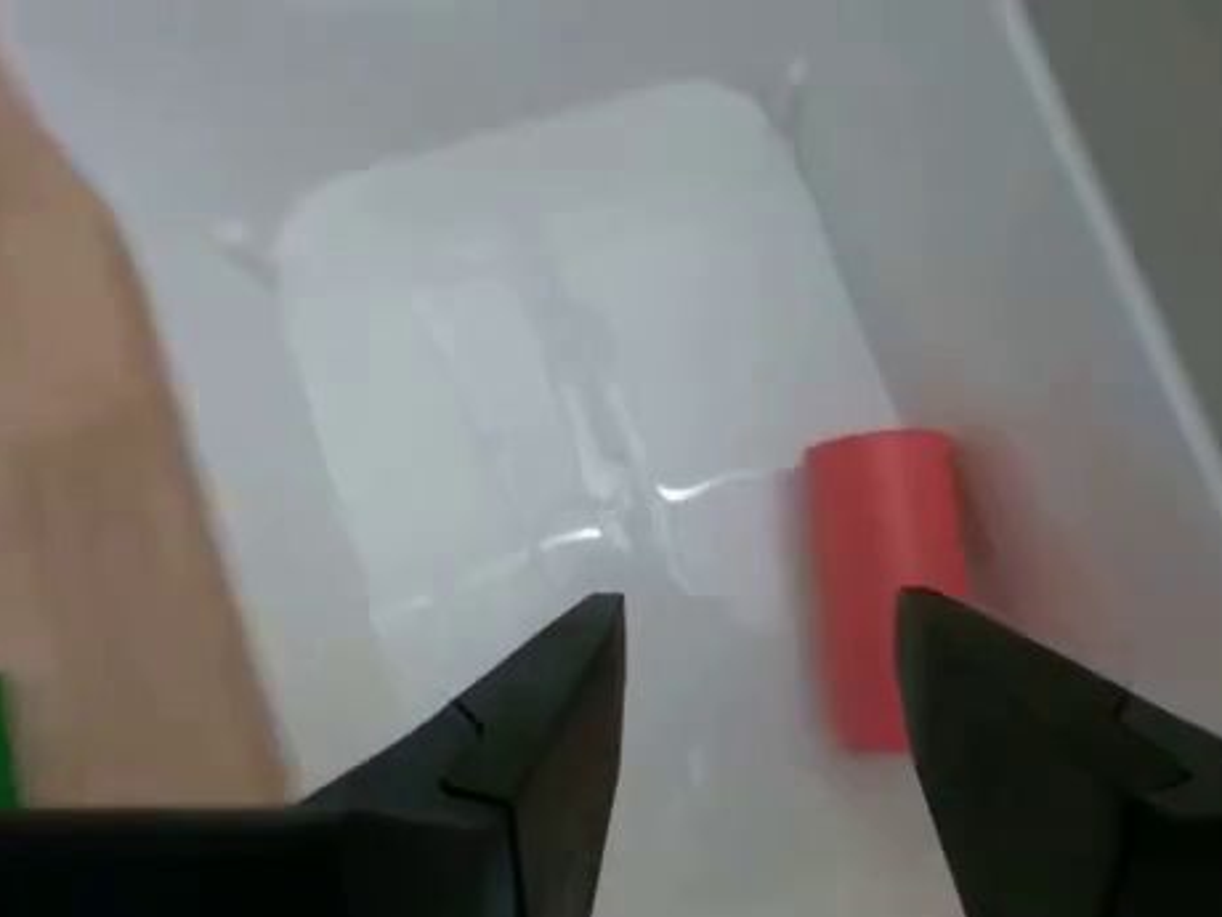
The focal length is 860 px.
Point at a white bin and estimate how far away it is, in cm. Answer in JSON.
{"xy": [511, 400], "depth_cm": 18.8}
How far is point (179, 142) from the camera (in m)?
0.147
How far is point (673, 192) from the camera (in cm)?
19.8
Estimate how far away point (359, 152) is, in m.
0.187
